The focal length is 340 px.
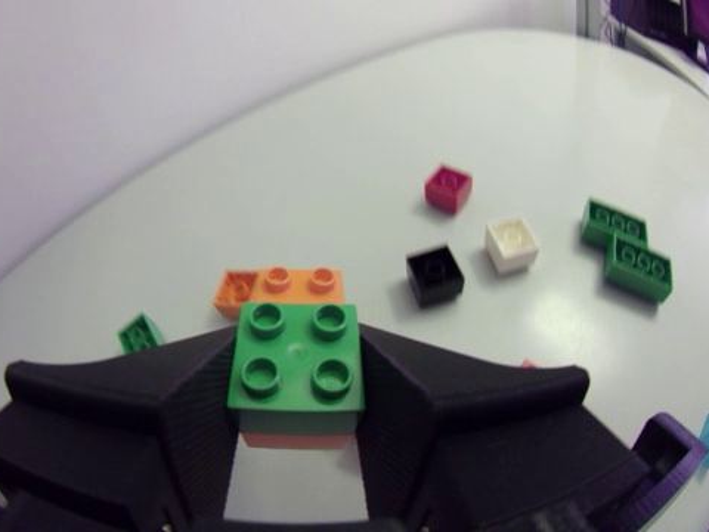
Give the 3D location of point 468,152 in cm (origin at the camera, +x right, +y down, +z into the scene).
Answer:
(12.3, -11.4, 32.3)

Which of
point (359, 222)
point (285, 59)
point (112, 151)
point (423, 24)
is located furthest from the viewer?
point (423, 24)

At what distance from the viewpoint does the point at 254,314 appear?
0.279 ft

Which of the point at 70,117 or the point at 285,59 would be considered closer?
the point at 70,117

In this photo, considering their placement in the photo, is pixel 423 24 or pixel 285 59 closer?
pixel 285 59

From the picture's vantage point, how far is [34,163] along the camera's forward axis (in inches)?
12.46

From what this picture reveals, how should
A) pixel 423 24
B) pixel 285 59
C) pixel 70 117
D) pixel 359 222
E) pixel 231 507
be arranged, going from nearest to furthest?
pixel 231 507
pixel 359 222
pixel 70 117
pixel 285 59
pixel 423 24

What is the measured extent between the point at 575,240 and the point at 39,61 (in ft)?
2.174

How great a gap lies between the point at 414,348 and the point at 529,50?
685 millimetres

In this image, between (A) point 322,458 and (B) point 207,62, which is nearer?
(A) point 322,458

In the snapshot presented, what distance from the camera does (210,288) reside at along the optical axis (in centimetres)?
26.9

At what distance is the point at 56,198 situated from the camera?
0.373 meters

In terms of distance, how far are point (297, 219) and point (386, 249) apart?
9.1cm

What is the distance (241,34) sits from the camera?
40.6 centimetres

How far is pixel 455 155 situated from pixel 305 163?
0.165m

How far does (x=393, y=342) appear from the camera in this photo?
8.2cm

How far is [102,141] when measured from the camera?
37.6cm

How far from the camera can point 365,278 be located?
0.252 metres

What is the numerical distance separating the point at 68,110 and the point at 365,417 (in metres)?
0.537

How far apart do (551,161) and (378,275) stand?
22.6cm

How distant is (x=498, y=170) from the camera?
0.300 meters

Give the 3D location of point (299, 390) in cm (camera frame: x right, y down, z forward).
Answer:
(-1.2, 3.0, 7.5)

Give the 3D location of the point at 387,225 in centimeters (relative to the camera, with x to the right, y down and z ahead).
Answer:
(2.8, -3.4, 28.1)
